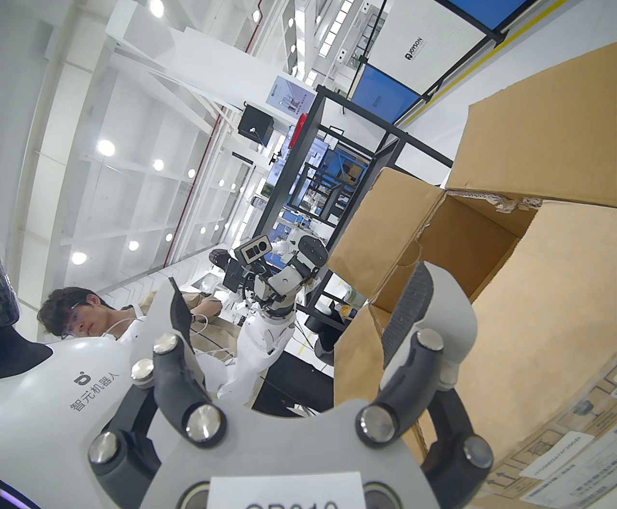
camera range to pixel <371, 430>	2.2 inches
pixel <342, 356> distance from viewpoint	16.4 inches
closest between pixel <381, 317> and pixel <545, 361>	pixel <545, 361>
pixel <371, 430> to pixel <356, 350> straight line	14.2 inches
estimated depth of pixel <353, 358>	15.0 inches
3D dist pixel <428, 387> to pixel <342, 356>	15.2 inches
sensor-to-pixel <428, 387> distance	2.5 inches
